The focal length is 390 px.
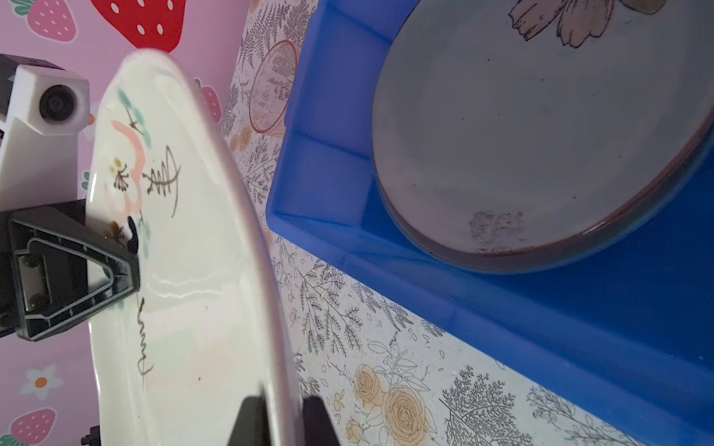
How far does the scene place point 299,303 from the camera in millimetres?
422

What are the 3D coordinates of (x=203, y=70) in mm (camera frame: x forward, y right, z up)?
(681, -288, 269)

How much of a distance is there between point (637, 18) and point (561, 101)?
0.147ft

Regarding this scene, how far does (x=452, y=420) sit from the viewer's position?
286 millimetres

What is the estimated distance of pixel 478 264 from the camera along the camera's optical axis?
0.247 meters

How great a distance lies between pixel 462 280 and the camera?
0.252m

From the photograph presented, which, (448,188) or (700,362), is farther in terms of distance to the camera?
(448,188)

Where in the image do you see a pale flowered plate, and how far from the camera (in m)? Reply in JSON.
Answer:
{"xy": [550, 99], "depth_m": 0.238}

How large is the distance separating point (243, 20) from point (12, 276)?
664mm

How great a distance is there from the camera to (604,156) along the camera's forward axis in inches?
8.24

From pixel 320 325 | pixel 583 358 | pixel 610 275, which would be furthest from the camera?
pixel 320 325

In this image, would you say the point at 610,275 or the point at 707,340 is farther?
the point at 610,275

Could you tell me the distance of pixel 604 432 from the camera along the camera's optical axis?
0.230 m

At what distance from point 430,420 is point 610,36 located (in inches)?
9.57

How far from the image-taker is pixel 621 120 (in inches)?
8.14

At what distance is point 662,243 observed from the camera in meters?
0.216

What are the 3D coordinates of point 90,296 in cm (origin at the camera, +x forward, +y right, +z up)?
(18.2, -13.6, -3.5)

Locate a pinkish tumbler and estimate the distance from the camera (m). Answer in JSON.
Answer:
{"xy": [270, 91], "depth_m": 0.545}

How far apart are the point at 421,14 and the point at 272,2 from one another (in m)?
0.382
